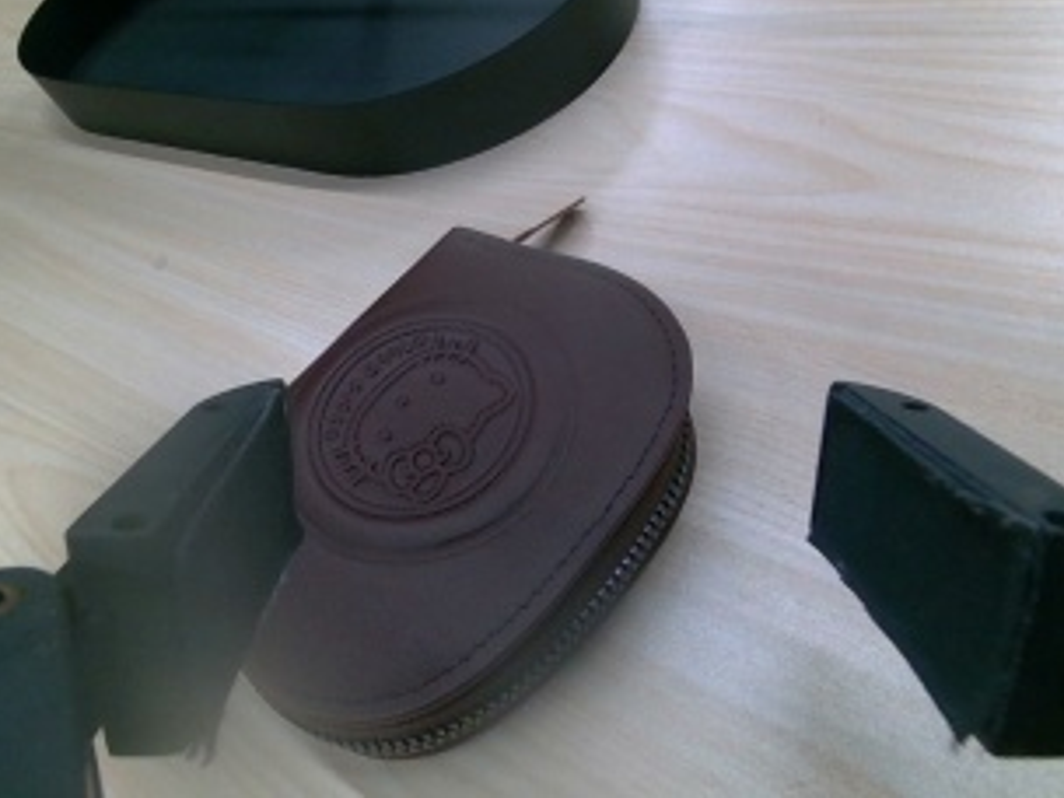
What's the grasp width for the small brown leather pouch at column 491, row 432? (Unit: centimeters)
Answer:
Approximately 10.5 centimetres
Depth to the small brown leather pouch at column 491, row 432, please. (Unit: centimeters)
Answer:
Approximately 14.9 centimetres
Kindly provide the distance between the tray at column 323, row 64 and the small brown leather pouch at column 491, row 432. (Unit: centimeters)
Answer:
Approximately 21.6 centimetres
